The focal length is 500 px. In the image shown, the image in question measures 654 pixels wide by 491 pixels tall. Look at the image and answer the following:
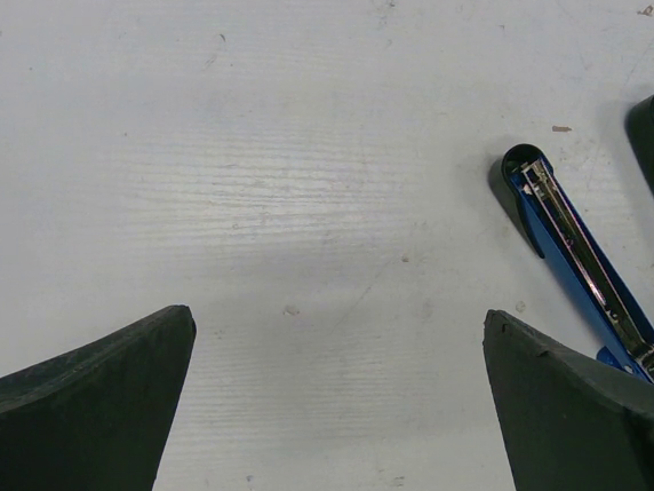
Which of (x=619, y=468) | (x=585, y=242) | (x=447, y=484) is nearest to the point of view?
(x=619, y=468)

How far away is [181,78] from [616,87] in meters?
0.257

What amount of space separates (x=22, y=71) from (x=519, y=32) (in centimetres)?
27.6

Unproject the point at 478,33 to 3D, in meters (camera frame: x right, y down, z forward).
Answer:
(0.089, -0.123, 0.287)

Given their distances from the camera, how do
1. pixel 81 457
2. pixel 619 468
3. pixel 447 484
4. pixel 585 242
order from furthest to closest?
pixel 447 484 → pixel 585 242 → pixel 81 457 → pixel 619 468

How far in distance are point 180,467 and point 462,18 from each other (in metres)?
0.302

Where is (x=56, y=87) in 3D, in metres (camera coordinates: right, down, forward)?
(-0.142, -0.083, 0.269)

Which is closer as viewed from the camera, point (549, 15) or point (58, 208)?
point (58, 208)

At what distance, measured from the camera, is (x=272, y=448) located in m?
0.280

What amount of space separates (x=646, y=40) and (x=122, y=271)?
339 mm

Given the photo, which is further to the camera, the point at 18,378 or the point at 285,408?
the point at 285,408

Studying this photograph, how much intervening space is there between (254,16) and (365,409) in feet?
0.752

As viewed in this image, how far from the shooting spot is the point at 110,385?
0.331 ft

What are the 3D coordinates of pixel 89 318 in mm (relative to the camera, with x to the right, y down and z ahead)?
(-127, 40, 271)

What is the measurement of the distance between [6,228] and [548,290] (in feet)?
1.004

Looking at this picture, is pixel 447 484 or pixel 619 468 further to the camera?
pixel 447 484

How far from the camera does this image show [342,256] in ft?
0.926

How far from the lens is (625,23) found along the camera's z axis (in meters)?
0.295

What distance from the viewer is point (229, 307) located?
27.7cm

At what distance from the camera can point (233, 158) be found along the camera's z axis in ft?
0.908

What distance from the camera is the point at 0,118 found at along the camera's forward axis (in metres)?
0.267

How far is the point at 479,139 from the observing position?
0.288 metres

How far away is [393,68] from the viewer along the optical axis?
283 mm
